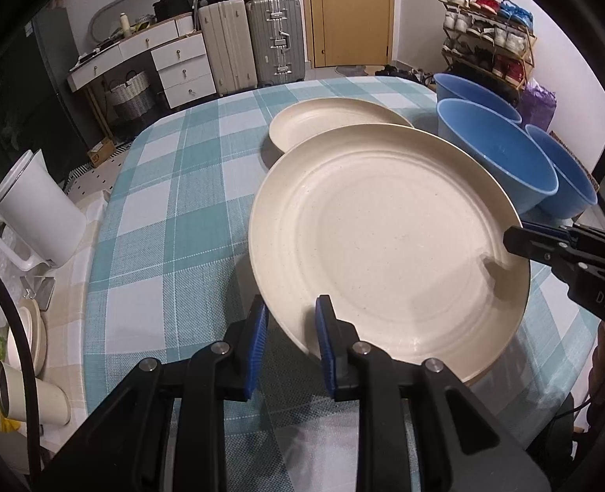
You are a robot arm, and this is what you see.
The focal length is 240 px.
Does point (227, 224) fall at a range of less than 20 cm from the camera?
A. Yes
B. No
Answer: B.
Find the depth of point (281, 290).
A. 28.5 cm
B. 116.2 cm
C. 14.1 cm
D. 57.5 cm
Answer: C.
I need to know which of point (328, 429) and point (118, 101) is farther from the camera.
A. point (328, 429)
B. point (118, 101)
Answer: B.
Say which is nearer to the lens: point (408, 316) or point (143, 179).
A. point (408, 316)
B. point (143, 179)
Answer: A.
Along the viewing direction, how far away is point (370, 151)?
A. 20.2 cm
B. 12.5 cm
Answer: A.
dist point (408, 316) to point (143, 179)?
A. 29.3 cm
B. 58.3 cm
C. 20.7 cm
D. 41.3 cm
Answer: D.
